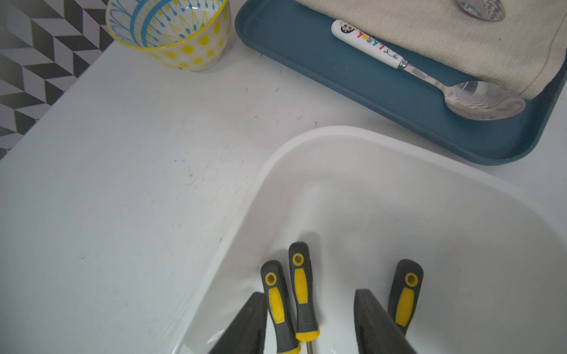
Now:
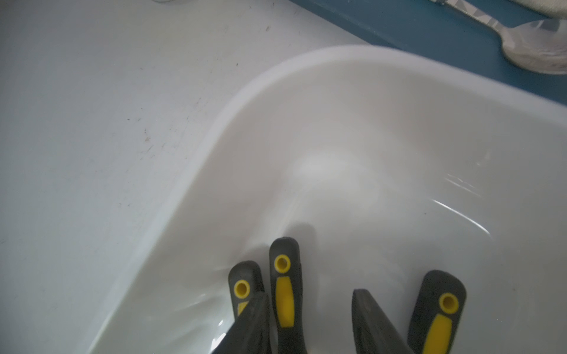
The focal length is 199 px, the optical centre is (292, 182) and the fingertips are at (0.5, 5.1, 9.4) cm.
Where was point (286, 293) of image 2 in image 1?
[301, 279]
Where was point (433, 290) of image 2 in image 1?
[402, 272]
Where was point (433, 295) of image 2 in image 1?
[401, 275]
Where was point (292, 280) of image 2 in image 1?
[305, 271]
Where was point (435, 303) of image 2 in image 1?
[403, 280]
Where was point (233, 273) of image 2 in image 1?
[264, 268]
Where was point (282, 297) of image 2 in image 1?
[299, 282]
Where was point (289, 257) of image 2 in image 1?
[302, 254]
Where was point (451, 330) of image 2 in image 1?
[413, 297]
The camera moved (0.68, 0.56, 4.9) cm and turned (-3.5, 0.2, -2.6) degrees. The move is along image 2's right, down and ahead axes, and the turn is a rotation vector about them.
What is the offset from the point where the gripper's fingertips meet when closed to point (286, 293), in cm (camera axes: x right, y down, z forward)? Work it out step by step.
Same point in image 1: (301, 279)
Lens distortion: small, but non-square pixels can throw off triangulation
Depth by eye ≈ 10.0 cm
Right of the camera ≈ -0.3 cm
Down from the camera ≈ 5.2 cm
From the fingertips = (right, down, depth) − fingertips = (-0.3, 5.2, 10.0) − (0.5, 5.1, 9.4) = (-0.8, 0.1, 0.6) cm
Between the fingers? yes
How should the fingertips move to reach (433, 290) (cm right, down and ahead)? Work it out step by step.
Same point in image 1: (402, 272)
Lens distortion: small
With the camera's turn undone = (402, 272) rotated by (3.5, -0.2, 2.6) degrees = (394, 262)
Shift in x = 394 − 433 = -39 px
Pixels from centre = 394 − 292 = 102 px
Depth = (focal length × move right − pixels from centre × move ahead) ÷ shift = (199 × 0.68 − 102 × 4.9) ÷ (-39) = (135.32 − 499.8) ÷ (-39) = -364.48 ÷ (-39) = 9.3 cm
Right of the camera ≈ 6.7 cm
Down from the camera ≈ 4.8 cm
From the fingertips = (right, down, depth) − fingertips = (6.7, 4.8, 9.3) − (0.5, 5.1, 9.4) = (6.2, -0.3, -0.1) cm
Between the fingers? no
